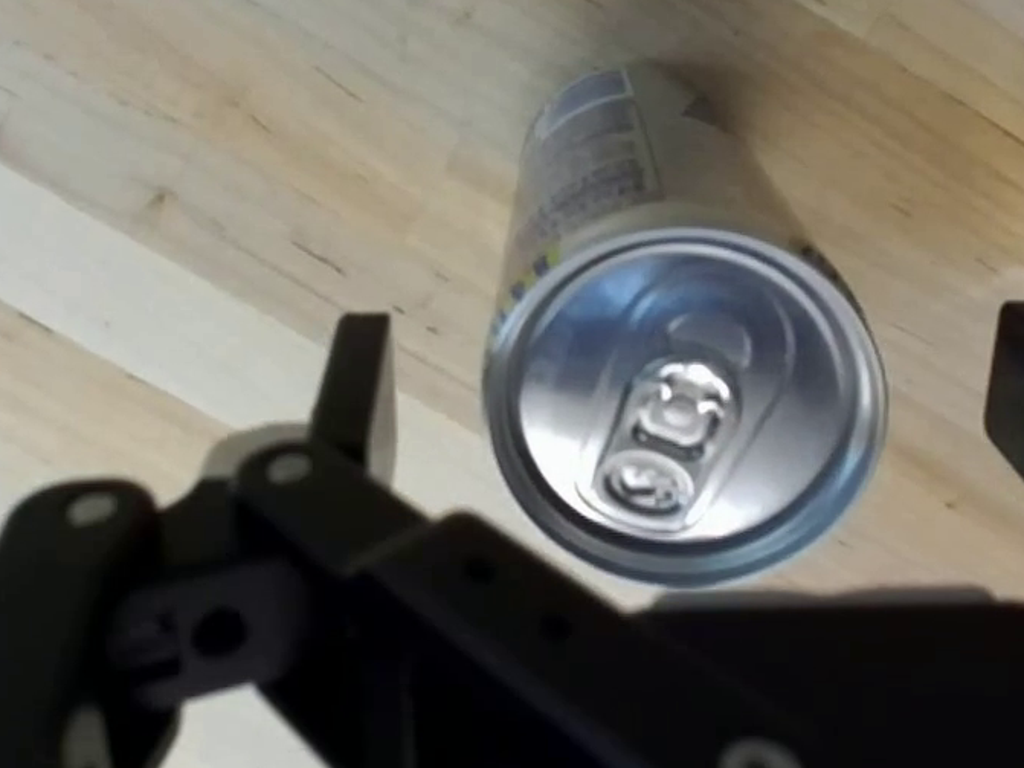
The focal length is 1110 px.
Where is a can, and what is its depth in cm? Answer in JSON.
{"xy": [685, 374], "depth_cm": 14.5}
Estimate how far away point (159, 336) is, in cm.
29.2
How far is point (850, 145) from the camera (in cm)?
26.6
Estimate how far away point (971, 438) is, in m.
0.284
